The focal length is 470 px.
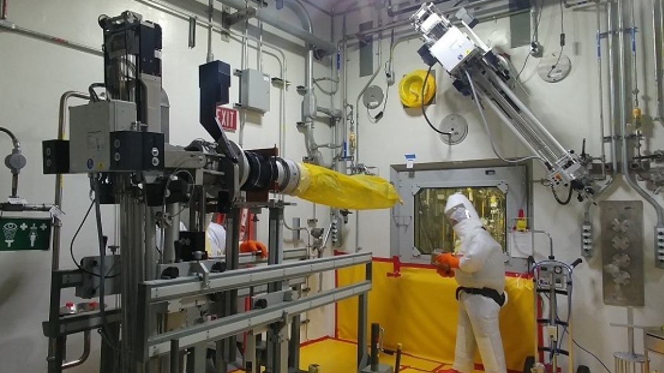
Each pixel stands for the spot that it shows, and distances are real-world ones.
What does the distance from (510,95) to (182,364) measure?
3.51 m

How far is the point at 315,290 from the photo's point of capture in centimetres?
544

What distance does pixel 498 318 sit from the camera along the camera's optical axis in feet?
14.6

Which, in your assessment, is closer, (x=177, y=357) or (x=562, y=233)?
(x=177, y=357)

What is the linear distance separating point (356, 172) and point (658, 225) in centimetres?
278

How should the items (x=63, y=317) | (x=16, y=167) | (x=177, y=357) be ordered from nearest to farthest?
(x=177, y=357) → (x=63, y=317) → (x=16, y=167)

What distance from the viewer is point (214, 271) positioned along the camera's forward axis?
7.52 feet

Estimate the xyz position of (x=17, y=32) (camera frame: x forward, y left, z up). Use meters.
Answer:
(3.00, 2.08, 1.02)

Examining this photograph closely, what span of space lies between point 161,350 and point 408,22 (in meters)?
4.56

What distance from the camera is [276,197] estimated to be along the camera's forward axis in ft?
15.9

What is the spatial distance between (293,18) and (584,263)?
3.87 metres

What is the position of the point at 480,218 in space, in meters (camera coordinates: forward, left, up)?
(5.04, -1.54, -0.34)

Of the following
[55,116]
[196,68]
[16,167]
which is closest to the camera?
[16,167]

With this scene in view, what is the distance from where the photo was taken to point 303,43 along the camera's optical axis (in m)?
5.49

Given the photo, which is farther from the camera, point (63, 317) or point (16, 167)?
point (16, 167)

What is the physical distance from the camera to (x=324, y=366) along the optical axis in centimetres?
465

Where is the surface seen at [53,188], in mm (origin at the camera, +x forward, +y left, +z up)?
(3172, 1937, -18)

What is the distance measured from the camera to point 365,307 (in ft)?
10.6

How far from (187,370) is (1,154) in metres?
2.01

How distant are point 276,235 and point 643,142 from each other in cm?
326

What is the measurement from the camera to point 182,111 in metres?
4.03

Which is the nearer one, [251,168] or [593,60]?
[251,168]

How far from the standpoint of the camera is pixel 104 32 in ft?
6.81
